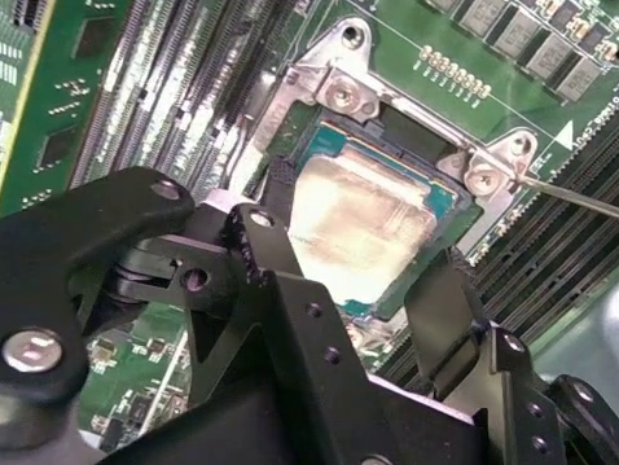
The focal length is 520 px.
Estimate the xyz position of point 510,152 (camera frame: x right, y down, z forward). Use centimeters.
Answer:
(5.7, -2.2, 14.3)

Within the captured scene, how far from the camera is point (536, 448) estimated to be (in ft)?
0.26

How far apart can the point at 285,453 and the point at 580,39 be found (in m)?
0.12

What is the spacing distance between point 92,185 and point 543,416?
9.1 cm

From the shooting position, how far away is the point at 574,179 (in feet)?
0.48

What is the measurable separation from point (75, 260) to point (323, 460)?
0.04 m

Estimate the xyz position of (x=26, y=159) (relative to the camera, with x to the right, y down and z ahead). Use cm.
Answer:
(-6.5, -1.7, 12.0)

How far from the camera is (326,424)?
0.210 ft

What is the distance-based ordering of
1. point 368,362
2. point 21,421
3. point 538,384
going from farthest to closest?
point 368,362 > point 538,384 > point 21,421

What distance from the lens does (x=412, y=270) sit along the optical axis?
162mm

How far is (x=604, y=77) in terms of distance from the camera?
0.438ft

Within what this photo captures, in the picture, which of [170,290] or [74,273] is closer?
[74,273]

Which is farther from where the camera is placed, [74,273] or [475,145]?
[475,145]

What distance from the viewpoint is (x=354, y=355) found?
0.08 meters

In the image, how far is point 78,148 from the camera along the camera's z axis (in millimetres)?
140

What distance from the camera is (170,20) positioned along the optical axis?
128 mm

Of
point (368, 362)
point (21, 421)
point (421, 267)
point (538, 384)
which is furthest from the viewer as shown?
point (368, 362)

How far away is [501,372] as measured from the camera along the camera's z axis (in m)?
0.10

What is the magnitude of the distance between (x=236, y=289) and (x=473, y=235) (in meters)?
0.08

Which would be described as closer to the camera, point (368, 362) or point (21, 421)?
point (21, 421)

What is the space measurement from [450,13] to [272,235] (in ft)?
0.23

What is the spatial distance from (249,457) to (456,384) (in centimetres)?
6.5

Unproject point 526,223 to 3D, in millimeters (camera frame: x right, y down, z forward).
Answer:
(65, -3, 153)
